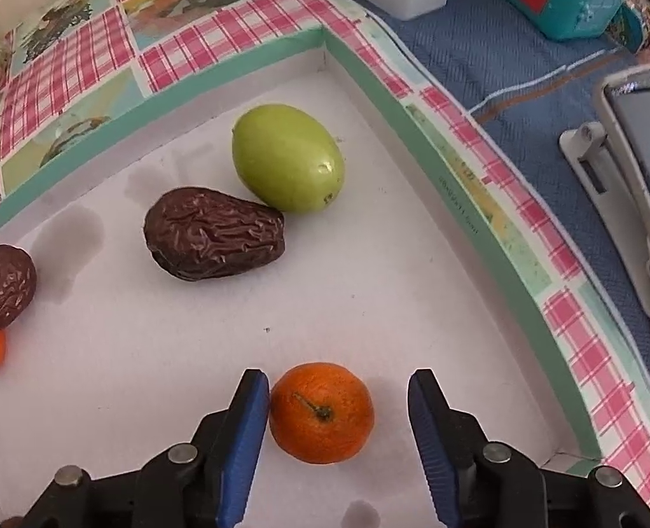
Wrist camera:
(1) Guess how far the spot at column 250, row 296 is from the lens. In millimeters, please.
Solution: approx. 155 mm
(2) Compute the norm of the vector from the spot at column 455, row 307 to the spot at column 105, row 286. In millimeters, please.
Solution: approx. 154 mm
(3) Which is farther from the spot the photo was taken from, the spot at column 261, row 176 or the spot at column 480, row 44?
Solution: the spot at column 480, row 44
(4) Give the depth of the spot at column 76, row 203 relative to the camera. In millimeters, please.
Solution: approx. 177 mm
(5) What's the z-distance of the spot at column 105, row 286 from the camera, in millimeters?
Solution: approx. 161 mm
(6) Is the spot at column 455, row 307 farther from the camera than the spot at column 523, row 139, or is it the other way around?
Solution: the spot at column 523, row 139
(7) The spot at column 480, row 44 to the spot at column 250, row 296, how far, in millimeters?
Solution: approx. 193 mm
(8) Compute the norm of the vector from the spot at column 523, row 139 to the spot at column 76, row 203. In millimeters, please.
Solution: approx. 236 mm
